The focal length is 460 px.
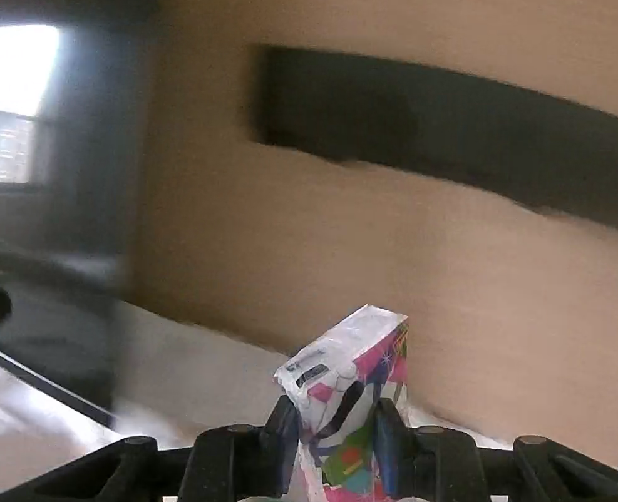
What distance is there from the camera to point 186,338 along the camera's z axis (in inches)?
16.46

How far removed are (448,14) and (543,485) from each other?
332 millimetres

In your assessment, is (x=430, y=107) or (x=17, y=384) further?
(x=17, y=384)

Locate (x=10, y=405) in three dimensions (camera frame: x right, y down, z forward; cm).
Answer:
(-31.4, 15.2, 39.3)

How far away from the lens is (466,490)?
0.065 meters

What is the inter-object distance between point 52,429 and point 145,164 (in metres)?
0.276

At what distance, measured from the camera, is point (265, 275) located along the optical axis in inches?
16.16

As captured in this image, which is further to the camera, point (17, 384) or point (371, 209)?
point (17, 384)

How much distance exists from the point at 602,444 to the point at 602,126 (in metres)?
0.288

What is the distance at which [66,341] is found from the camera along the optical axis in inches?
13.10

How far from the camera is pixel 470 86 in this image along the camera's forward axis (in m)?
0.311

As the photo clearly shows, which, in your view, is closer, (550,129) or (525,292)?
(550,129)

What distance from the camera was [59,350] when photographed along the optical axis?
1.110 feet

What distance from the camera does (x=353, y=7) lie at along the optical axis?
12.90 inches

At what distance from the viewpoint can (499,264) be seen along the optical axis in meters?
0.346

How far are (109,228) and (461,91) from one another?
0.883ft

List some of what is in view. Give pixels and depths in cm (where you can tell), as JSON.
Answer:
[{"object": "dark television screen", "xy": [14, 157], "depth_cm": 32.3}, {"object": "colourful soft tissue pack", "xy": [352, 407]}, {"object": "tan wall", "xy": [453, 0], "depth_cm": 30.2}]

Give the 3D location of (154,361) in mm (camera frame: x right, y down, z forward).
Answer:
(-146, 101, 411)
